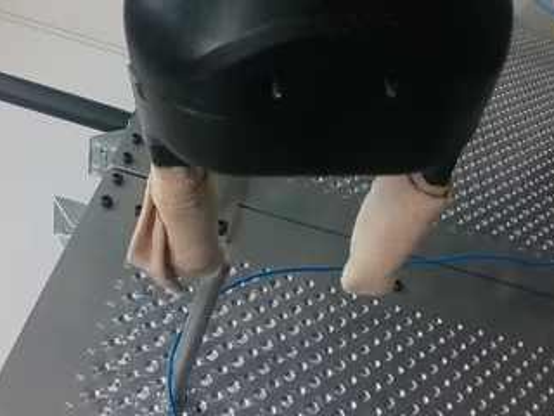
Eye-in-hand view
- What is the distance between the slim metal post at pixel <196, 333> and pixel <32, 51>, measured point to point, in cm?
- I get 165.1 centimeters.
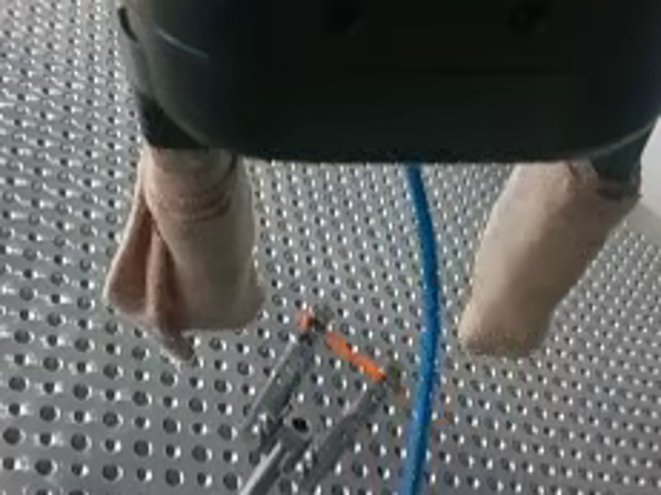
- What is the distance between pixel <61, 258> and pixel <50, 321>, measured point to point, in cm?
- I get 4.5 centimeters.
